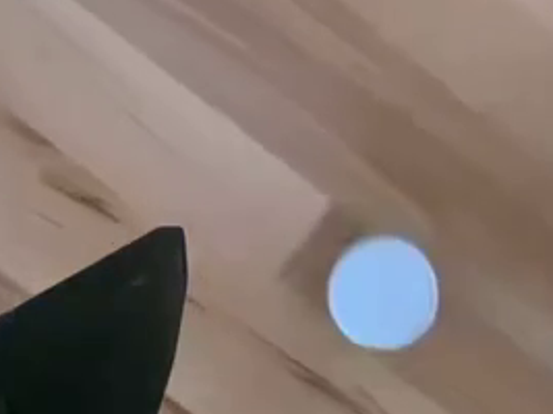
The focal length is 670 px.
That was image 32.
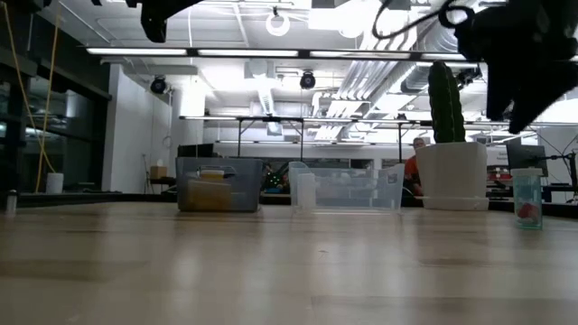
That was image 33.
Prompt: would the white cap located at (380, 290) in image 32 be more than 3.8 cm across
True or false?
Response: False

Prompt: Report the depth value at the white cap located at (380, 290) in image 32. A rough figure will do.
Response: 16 cm

